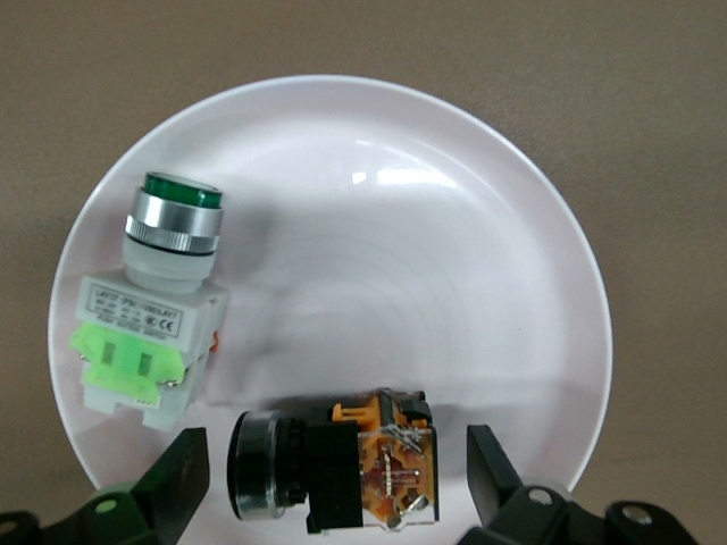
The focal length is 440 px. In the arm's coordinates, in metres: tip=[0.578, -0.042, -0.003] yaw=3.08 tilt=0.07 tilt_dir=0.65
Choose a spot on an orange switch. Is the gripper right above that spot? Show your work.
Orange switch: at (335, 467)
Going straight down, the gripper lands at: (336, 434)
Offset right in the image ≈ 0.002 m
Offset up in the image ≈ 0.002 m
Image right, in the arm's axes = (cos(yaw), sin(yaw)) = (cos(3.08), sin(3.08)) = (-0.998, 0.062)
Image up, in the arm's axes = (-sin(yaw), cos(yaw)) = (-0.062, -0.998)
Move = offset right × image right + offset up × image up = 0.002 × (-0.998, 0.062) + 0.002 × (-0.062, -0.998) = (-0.002, -0.002) m
Goal = tip + move = (0.578, -0.042) + (-0.002, -0.002) = (0.576, -0.044) m
Length of the move = √((-0.002)² + (-0.002)²) = 0.003 m
Lined up (within 0.02 m)? 0.003 < 0.02, so yes
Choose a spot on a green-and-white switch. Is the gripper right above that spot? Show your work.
Green-and-white switch: at (153, 307)
Going straight down, the gripper lands at: (336, 434)
Offset right in the image ≈ -0.051 m
Offset up in the image ≈ 0.055 m
Image right, in the arm's axes = (cos(yaw), sin(yaw)) = (cos(3.08), sin(3.08)) = (-0.998, 0.062)
Image up, in the arm's axes = (-sin(yaw), cos(yaw)) = (-0.062, -0.998)
Move = offset right × image right + offset up × image up = -0.051 × (-0.998, 0.062) + 0.055 × (-0.062, -0.998) = (0.047, -0.058) m
Goal = tip + move = (0.578, -0.042) + (0.047, -0.058) = (0.625, -0.100) m
Length of the move = √(0.047² + (-0.058)²) = 0.075 m
Lined up (within 0.02 m)? 0.075 ≥ 0.02, so no
